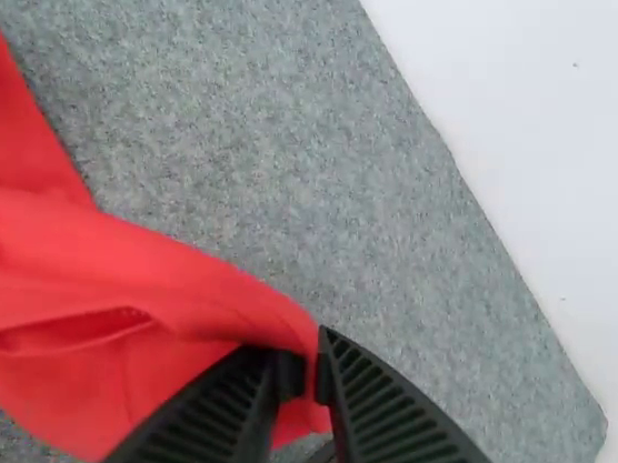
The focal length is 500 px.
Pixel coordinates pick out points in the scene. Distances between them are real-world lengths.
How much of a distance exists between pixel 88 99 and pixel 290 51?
14.9cm

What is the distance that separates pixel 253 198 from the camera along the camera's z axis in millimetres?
331

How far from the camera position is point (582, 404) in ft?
1.855

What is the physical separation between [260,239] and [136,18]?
0.148m

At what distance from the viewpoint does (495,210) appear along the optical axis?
498mm

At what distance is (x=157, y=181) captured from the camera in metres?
0.293

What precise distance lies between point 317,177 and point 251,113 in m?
0.065

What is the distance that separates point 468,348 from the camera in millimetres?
449

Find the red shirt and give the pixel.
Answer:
(95, 328)

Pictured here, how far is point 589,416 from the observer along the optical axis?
57.1 centimetres

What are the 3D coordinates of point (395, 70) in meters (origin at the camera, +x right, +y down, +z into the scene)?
(0.075, -0.140, 0.434)

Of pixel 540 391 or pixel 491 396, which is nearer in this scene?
pixel 491 396

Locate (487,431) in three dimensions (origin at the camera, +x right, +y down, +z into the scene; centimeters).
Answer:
(16.4, 18.4, 45.0)

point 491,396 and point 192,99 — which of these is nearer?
point 192,99

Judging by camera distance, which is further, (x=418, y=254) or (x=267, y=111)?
(x=418, y=254)

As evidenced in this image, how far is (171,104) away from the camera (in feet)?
0.995

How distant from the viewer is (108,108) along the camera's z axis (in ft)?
0.922

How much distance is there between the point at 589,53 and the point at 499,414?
1.064ft
